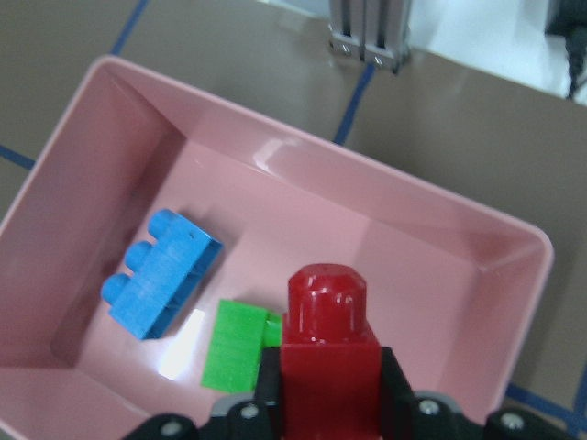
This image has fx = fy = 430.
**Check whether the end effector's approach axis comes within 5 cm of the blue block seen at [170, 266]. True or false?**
False

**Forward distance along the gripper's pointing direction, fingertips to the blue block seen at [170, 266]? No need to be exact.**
About 18 cm

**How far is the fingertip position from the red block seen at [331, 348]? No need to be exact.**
About 3 cm

